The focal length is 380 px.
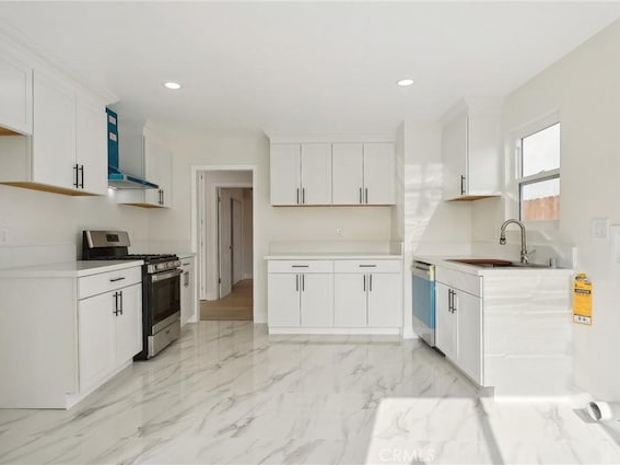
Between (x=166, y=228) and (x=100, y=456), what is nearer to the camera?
(x=100, y=456)

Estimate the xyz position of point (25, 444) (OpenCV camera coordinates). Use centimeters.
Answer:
(-156, 117, 204)

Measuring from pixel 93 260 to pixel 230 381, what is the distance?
5.54 ft

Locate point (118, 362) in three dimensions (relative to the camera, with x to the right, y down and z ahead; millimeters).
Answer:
(-1516, 1029, 2962)

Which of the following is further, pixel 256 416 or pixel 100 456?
pixel 256 416

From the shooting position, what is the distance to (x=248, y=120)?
409 centimetres

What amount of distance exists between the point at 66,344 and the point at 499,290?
2.93 m

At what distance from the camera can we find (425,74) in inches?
116

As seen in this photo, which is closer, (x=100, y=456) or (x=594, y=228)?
(x=100, y=456)

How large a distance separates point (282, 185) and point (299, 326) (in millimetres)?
1659

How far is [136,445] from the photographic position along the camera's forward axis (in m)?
2.04

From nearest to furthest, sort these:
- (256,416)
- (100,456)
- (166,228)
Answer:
(100,456)
(256,416)
(166,228)

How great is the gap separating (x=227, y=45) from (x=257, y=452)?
241 cm

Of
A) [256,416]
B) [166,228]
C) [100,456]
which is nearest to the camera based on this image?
[100,456]

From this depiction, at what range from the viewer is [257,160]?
4.85 m

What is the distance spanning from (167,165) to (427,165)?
3130mm

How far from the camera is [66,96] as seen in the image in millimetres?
2814

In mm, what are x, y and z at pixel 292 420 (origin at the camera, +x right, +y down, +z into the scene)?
(-109, 1154, 2328)

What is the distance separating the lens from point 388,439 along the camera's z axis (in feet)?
6.96

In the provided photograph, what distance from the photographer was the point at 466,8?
206 cm

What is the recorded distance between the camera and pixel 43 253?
297 centimetres

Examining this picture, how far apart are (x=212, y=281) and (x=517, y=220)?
15.4ft

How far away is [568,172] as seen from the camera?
2.67 metres
